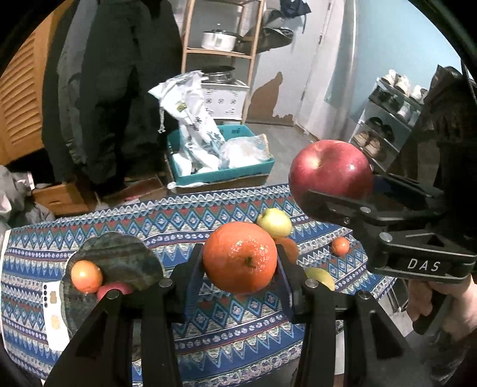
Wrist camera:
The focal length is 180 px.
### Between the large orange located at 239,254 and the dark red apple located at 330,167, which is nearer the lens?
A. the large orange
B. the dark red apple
A

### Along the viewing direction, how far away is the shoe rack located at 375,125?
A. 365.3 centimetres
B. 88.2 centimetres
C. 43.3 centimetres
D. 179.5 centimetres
B

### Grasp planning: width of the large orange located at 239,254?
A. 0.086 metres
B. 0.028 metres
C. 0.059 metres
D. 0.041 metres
D

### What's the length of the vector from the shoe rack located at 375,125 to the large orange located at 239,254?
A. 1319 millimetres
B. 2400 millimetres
A

